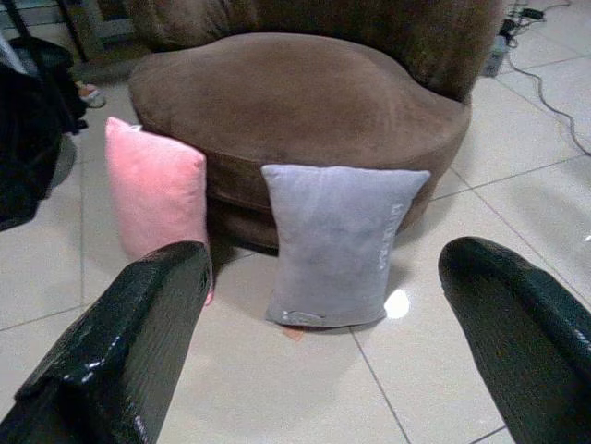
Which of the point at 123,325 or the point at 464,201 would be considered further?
the point at 464,201

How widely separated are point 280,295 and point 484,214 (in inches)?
26.55

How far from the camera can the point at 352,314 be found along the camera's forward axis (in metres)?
0.784

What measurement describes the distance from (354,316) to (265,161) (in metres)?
0.366

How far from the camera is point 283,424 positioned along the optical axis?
2.412 feet

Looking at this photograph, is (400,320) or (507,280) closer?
(507,280)

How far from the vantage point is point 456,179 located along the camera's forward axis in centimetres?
119.7

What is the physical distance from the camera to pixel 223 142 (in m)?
0.721

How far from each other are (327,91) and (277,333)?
0.533 meters

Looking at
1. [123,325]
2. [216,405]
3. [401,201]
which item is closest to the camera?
[123,325]

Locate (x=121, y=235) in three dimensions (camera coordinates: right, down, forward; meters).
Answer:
(-0.387, 0.029, 0.827)

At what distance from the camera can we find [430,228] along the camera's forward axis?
1.057 metres

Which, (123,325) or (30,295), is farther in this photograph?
(30,295)

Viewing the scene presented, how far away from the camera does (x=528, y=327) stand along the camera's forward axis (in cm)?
6.9

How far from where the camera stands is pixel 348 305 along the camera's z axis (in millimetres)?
756

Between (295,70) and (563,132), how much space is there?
111.0 cm

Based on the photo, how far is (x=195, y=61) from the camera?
33.85 inches

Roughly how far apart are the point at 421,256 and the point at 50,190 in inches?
43.87

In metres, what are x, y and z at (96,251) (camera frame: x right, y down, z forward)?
(-0.538, 0.077, 1.006)

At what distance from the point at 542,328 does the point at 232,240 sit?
99.2cm

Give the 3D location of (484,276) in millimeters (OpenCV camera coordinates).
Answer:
(41, 12, 84)

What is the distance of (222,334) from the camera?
85.6 cm

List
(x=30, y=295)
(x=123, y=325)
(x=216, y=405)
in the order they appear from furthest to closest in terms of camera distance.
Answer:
1. (x=30, y=295)
2. (x=216, y=405)
3. (x=123, y=325)
